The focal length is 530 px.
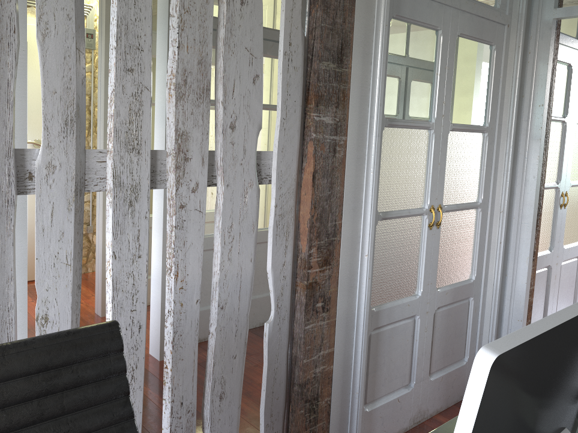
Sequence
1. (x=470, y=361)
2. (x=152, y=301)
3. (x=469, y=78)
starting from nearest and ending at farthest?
(x=469, y=78), (x=470, y=361), (x=152, y=301)

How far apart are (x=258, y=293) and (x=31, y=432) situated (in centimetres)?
288

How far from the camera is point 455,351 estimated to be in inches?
116

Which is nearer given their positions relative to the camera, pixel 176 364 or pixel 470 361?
pixel 176 364

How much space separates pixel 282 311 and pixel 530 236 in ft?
5.56

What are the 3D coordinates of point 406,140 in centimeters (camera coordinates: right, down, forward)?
(53, -35, 239)

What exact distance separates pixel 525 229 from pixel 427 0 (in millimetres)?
1429

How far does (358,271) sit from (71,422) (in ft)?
4.28

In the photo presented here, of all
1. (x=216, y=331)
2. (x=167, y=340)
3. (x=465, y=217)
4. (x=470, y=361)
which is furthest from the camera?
(x=470, y=361)

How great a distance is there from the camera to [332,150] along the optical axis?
200cm

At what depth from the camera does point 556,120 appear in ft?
11.1

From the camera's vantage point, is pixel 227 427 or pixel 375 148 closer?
pixel 227 427

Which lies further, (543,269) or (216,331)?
(543,269)

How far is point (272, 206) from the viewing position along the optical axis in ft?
6.29

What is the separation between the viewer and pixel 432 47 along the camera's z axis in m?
2.41

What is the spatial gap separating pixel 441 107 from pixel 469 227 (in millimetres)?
729

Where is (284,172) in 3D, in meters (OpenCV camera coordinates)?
(-0.02, -0.16, 1.92)

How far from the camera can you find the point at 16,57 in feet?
4.22

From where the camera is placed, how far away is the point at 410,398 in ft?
8.87

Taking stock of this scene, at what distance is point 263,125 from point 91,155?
3.61 m

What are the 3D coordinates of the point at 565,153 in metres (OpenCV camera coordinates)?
(1.85, -0.42, 3.52)

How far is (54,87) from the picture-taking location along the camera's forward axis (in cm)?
136

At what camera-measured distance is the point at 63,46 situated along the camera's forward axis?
1352 millimetres
